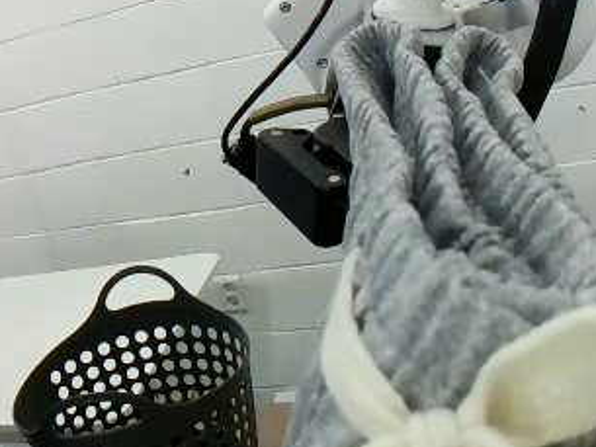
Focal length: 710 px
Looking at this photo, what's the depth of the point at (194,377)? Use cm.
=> 78.0 centimeters
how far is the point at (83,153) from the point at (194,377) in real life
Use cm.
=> 129.1 centimeters
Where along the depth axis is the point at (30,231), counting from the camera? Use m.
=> 2.039 meters
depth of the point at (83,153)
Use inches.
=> 75.4 inches
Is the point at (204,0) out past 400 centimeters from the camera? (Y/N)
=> N
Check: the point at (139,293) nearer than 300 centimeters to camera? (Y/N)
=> Y
